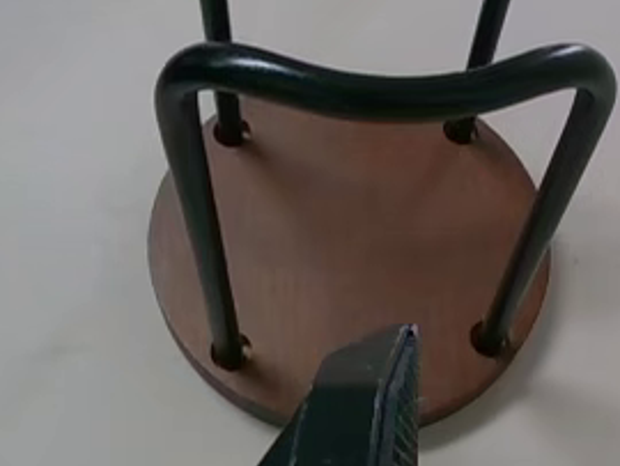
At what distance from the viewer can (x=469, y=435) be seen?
0.21 m

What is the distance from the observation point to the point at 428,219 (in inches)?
8.96

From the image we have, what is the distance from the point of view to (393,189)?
0.23m

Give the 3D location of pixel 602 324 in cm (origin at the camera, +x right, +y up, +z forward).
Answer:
(7.6, -2.4, 22.8)

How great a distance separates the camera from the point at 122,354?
0.734 feet

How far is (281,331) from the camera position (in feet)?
0.70

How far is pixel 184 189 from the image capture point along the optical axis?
0.486 ft

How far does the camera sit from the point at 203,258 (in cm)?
16.4

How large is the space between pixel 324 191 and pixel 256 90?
0.12 metres

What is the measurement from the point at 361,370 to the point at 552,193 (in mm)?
74

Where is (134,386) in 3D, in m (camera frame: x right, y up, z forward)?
(-0.040, -0.036, 0.221)

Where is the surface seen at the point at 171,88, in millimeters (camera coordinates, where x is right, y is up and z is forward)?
(-19, 20, 128)

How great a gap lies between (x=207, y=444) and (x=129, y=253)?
0.174ft

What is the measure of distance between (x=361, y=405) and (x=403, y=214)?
15.3cm

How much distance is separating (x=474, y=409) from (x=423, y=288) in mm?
32

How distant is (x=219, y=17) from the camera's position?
0.19 m

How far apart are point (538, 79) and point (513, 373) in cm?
12.3

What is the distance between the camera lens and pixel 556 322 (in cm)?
22.8
